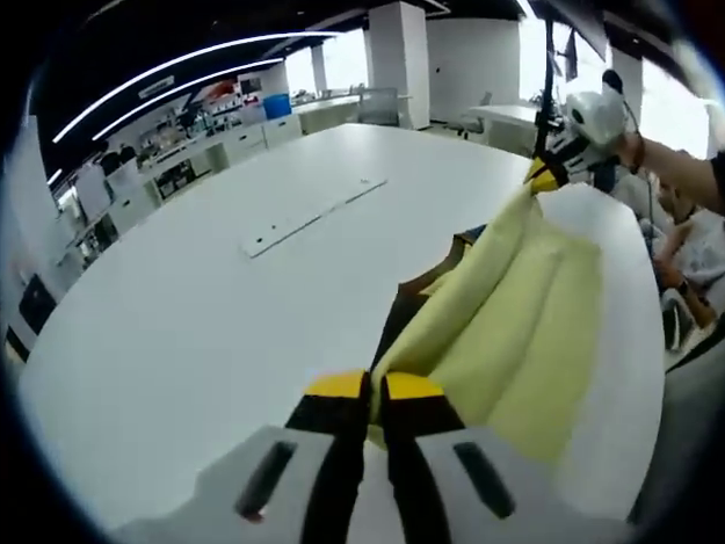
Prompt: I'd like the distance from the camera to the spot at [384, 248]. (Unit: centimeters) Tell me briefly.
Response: About 30.3 cm.

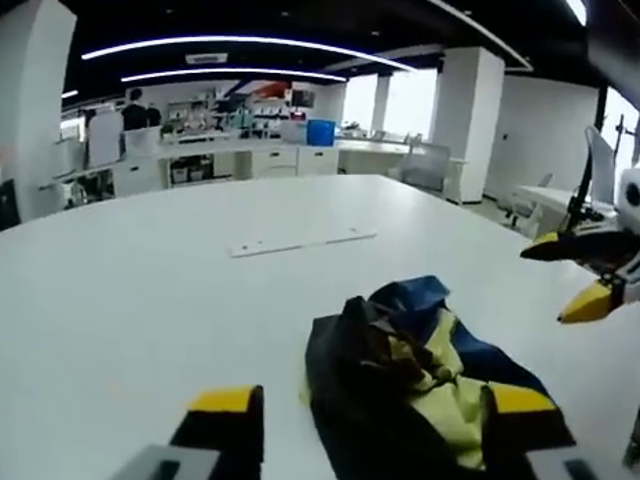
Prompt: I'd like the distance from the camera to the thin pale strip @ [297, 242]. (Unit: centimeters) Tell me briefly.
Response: About 54.5 cm.

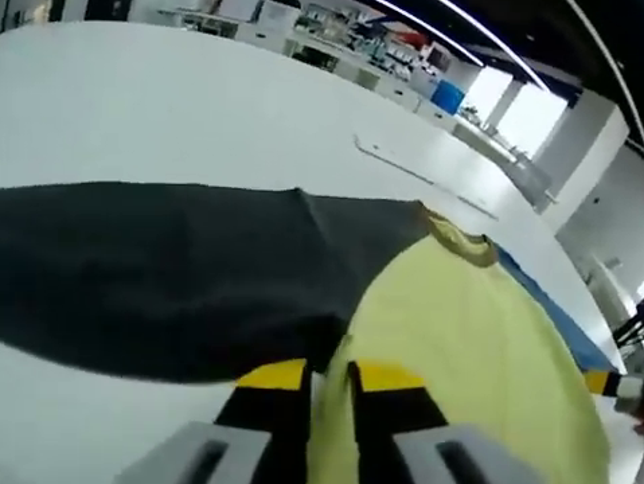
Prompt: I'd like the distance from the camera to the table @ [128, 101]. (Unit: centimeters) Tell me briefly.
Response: About 23.4 cm.

